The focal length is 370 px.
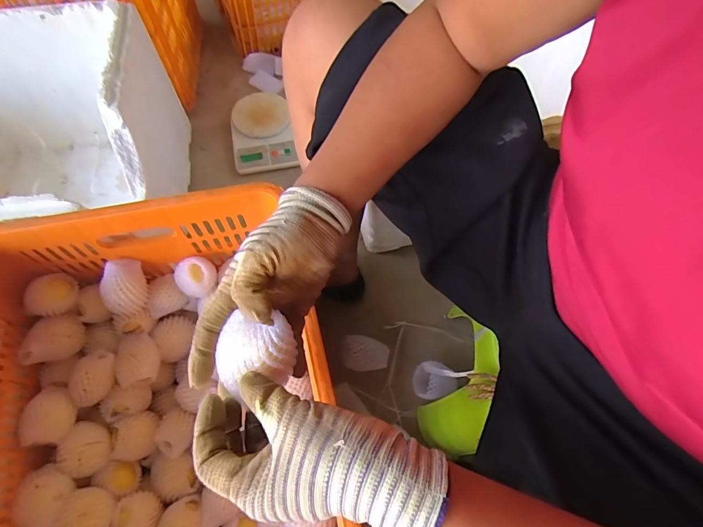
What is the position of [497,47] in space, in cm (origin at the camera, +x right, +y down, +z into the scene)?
(11.2, -16.6, 28.9)

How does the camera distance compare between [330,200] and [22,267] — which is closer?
[330,200]

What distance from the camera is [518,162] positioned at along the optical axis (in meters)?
0.381

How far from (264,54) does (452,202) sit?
2.771ft

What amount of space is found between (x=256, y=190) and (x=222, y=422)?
0.952ft

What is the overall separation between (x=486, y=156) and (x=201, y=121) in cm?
77.5

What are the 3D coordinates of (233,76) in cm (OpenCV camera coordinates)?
(-31.4, -49.9, 98.1)

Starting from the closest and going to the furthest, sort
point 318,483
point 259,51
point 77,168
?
1. point 318,483
2. point 77,168
3. point 259,51

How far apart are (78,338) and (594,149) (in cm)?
62.8

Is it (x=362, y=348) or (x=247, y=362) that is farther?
(x=362, y=348)

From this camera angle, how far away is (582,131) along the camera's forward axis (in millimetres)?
222

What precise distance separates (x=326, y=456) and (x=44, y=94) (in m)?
0.921

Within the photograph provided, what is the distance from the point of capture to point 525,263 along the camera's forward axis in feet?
1.204

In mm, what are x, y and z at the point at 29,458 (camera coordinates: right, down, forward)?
(-418, 254, 477)

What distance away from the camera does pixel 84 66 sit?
2.282 ft

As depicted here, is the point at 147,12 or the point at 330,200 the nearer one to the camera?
the point at 330,200

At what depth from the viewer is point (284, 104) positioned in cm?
92.6

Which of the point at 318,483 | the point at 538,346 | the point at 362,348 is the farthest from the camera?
the point at 362,348

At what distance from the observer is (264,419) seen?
0.238 meters

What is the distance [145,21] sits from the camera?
688mm

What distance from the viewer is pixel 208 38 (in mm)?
1006

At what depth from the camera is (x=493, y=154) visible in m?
0.381

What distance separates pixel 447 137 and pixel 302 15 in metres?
0.190
